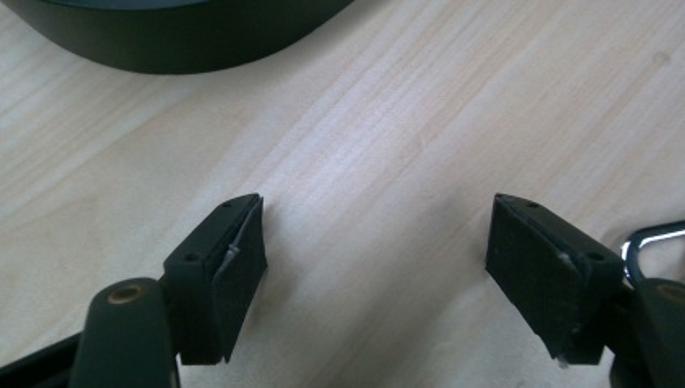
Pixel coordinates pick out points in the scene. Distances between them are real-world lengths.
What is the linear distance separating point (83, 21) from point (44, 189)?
5.2cm

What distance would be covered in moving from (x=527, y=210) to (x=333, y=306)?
0.191 ft

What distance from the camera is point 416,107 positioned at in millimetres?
117

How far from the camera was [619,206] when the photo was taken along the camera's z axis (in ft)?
0.37

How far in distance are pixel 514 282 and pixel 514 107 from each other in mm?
65

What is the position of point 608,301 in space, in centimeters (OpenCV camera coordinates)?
(4.8, 1.9, 6.2)

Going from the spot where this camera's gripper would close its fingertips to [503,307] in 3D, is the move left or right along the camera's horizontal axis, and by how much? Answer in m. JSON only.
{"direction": "right", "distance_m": 0.038}

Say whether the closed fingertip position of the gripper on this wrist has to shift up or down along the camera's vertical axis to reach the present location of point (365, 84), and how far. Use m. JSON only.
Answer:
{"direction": "up", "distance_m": 0.043}

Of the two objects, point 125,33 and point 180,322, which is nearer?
point 180,322

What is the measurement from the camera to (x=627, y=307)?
6.2cm

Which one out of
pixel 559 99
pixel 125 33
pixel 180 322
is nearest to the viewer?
pixel 180 322

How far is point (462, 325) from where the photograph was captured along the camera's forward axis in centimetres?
10.3

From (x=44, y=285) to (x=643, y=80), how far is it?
0.20m

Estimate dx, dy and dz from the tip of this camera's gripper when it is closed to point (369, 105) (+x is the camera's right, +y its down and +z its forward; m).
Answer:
(-0.001, -0.036, 0.004)

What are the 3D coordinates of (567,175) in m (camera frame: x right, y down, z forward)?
(0.074, -0.006, 0.113)

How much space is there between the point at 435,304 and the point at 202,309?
6.8cm

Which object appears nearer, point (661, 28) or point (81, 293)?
point (81, 293)

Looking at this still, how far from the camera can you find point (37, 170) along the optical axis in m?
0.11

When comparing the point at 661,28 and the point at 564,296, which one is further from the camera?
the point at 661,28

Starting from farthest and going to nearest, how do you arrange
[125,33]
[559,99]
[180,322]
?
[559,99] > [125,33] > [180,322]

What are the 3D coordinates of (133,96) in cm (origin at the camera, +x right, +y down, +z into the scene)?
(-6.8, -3.2, 11.5)

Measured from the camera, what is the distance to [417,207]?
110mm

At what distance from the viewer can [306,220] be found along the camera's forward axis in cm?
10.8

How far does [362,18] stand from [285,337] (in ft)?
0.36

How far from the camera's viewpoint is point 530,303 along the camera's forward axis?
7.5 cm

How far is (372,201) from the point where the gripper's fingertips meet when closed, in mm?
5

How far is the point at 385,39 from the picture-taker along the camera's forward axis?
0.12 m
